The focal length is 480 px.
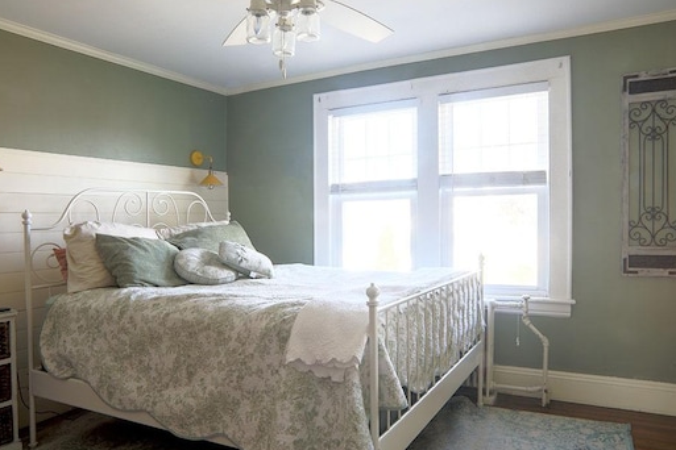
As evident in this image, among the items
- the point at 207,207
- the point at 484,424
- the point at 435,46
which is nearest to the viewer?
the point at 484,424

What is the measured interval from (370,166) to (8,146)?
2353 millimetres

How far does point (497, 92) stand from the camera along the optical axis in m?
3.21

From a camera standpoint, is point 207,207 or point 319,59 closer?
point 319,59

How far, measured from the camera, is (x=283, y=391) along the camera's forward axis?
68.9 inches

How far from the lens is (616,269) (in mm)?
2883

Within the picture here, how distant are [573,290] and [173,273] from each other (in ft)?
8.10

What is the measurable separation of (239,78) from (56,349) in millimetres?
2484

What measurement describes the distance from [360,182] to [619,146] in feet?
5.96

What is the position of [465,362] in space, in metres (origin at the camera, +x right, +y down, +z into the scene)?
(0.73, 0.79, 2.69)

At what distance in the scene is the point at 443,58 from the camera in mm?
3407

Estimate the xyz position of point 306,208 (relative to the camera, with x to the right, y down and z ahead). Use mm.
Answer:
(-260, -139, 4030)

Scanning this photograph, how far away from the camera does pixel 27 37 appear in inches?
120

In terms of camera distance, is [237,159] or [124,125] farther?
[237,159]

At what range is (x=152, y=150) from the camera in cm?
380

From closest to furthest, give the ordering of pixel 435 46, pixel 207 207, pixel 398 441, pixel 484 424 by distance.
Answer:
pixel 398 441 < pixel 484 424 < pixel 435 46 < pixel 207 207

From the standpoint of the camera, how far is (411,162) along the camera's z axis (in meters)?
3.55

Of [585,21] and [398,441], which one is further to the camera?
[585,21]

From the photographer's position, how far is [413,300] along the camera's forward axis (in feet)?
6.63

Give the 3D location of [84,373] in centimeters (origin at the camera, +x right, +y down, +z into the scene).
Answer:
(-125, 74, 245)

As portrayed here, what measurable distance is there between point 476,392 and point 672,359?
119 cm

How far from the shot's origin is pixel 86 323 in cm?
244

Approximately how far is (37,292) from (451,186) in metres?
2.79
